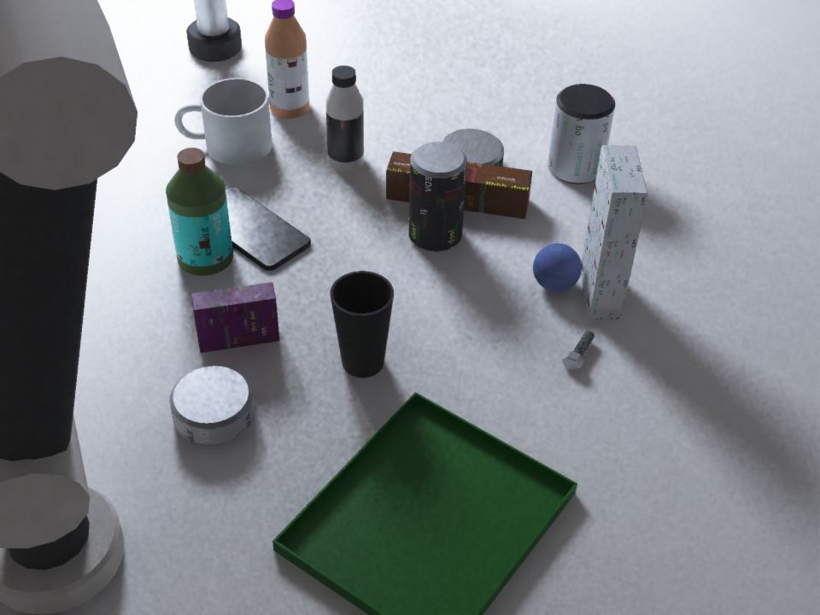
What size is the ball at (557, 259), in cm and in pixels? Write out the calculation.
Actual size ≈ 5.5 cm
Endpoints: (557, 243), (557, 291)
Size in pixels = 291 - 243 = 48 px
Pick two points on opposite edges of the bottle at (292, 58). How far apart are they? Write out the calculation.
Actual size ≈ 5.4 cm
Endpoints: (266, 60), (307, 57)
Size in pixels = √((307 - 266)² + (60 - 57)²) = 41 px
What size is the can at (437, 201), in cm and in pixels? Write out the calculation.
Actual size ≈ 13.2 cm
Endpoints: (436, 251), (439, 142)
Size in pixels = √((439 - 436)² + (251 - 142)²) = 109 px
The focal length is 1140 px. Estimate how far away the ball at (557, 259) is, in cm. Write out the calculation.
Distance from the camera = focal length · actual size / size in pixels = 1140 · 5.5 / 48 = 130.6 cm
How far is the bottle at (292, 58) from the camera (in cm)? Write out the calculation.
Distance from the camera = focal length · actual size / size in pixels = 1140 · 5.4 / 41 = 150.1 cm
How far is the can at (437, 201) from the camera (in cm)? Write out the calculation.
Distance from the camera = focal length · actual size / size in pixels = 1140 · 13.2 / 109 = 138.1 cm
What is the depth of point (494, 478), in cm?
114.4
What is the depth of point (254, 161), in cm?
150.0
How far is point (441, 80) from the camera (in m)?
1.643
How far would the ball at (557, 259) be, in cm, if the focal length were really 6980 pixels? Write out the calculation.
Distance from the camera = focal length · actual size / size in pixels = 6980 · 5.5 / 48 = 799.8 cm
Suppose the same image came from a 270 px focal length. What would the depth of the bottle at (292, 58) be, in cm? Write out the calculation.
Distance from the camera = focal length · actual size / size in pixels = 270 · 5.4 / 41 = 35.6 cm
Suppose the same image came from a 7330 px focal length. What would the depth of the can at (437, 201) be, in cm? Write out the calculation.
Distance from the camera = focal length · actual size / size in pixels = 7330 · 13.2 / 109 = 887.7 cm
